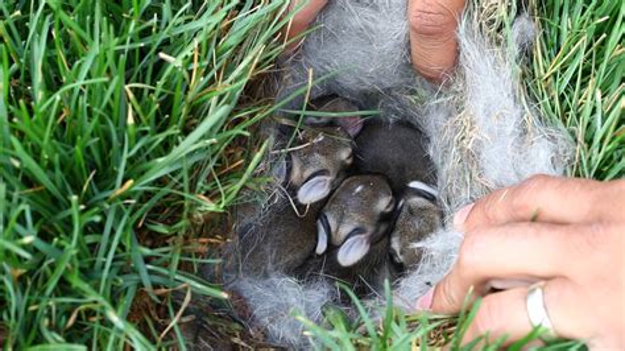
[request] Based on this photo, what's the distance between the spot at pixel (75, 95) and the ring on finger at (538, 309), in cm? Use a full sentence.
[reply] The vector from the spot at pixel (75, 95) to the ring on finger at (538, 309) has a length of 19.7 centimetres.
[request] I'd like the distance from the camera to the ring on finger at (538, 309). Report lengths in cm. Use a full sentence.
[reply] The estimated depth of the ring on finger at (538, 309) from the camera is 50.2 centimetres.
[request] How far is the spot at pixel (57, 153) away from the spot at pixel (344, 36), in cm? Use a full sentence.
[reply] distance from the spot at pixel (57, 153) to the spot at pixel (344, 36) is roughly 18.9 centimetres
[request] Which one's nearer, the spot at pixel (75, 95) or the spot at pixel (344, 36)? Use a full sentence.
[reply] Between the spot at pixel (75, 95) and the spot at pixel (344, 36), the one more in the foreground is the spot at pixel (75, 95).
[request] I want to know how far the spot at pixel (86, 275) is from the camera. Report lengths in cm. Use a full sentence.
[reply] The distance from the camera to the spot at pixel (86, 275) is 51.7 centimetres.
